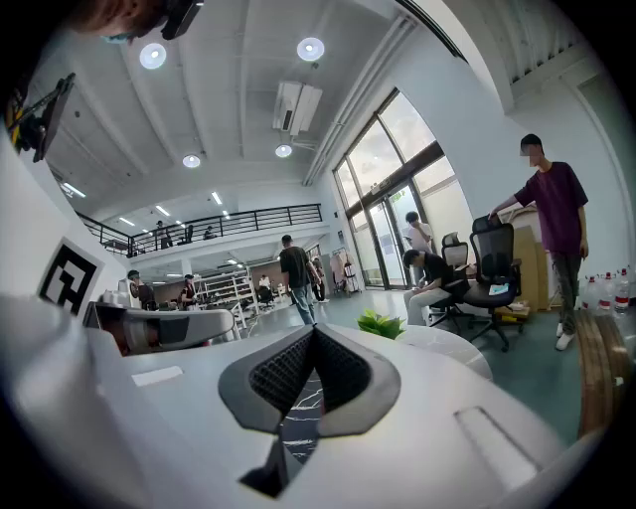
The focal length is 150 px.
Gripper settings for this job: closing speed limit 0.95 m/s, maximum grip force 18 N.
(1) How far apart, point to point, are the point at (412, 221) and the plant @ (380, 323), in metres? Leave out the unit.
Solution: 2.47
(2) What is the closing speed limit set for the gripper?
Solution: The closing speed limit is 0.95 m/s.
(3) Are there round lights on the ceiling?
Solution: Yes, there are several round lights on the ceiling.
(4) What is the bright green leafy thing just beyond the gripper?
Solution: A plant
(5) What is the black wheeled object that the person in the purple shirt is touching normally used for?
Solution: It is normally used for sitting on, such as at a desk.
